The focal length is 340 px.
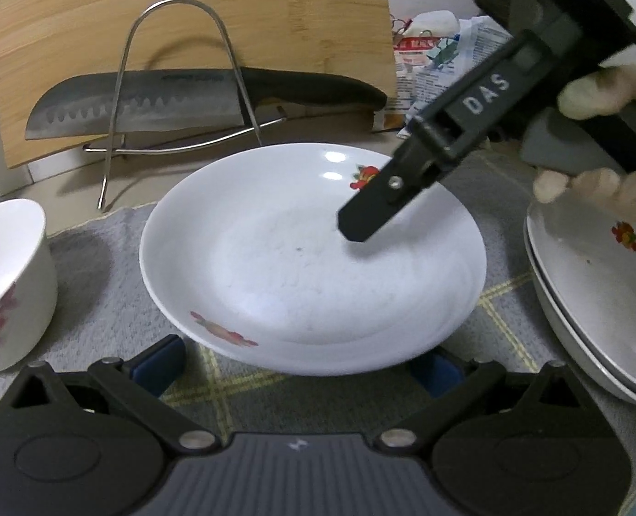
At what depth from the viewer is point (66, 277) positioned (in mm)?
171

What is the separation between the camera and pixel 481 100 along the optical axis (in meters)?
0.093

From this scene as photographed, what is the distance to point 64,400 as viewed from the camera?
60 millimetres

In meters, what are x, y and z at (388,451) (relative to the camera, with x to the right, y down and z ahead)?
(0.014, 0.036, 0.057)

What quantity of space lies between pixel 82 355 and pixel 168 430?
115 millimetres

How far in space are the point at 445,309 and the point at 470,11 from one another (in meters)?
0.455

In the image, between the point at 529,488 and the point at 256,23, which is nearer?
the point at 529,488

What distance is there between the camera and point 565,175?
140mm

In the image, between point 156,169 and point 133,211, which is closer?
point 133,211

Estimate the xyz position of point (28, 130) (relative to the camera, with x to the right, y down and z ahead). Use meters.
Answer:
(-0.215, -0.096, 0.174)

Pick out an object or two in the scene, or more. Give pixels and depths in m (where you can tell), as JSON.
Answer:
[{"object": "grey mat", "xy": [86, 317], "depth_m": 0.152}, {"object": "wire rack", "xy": [120, 82]}, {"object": "cutting board", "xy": [191, 19], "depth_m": 0.201}, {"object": "white plate", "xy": [311, 262], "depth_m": 0.188}]

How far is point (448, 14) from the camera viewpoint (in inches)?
12.04

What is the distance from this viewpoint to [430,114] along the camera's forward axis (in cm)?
9.5

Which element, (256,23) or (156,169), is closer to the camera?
(256,23)

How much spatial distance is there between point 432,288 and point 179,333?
12.6 cm

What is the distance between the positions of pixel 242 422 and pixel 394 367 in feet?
0.229

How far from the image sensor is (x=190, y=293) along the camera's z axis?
0.491ft

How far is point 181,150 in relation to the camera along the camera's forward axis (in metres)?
0.243
